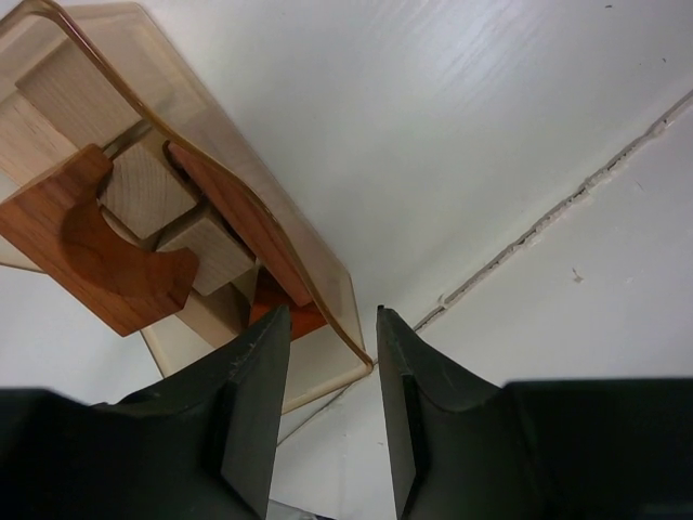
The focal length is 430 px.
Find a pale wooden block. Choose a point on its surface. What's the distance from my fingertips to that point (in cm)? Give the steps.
Where the fingertips would meet: at (331, 313), depth ≈ 14.9 cm
Pale wooden block: at (224, 259), depth ≈ 18.0 cm
Ahead = object depth - fingertip depth = 18.0 - 14.9 = 3.1 cm
Right of the fingertips ≈ -4.7 cm
Down from the fingertips ≈ -1.9 cm
Straight-line distance = √(ahead² + right² + down²) = √(3.1² + (-4.7)² + (-1.9)²) = 5.9 cm
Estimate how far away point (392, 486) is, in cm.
9.0
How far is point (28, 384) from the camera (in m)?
0.26
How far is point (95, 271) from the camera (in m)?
0.15
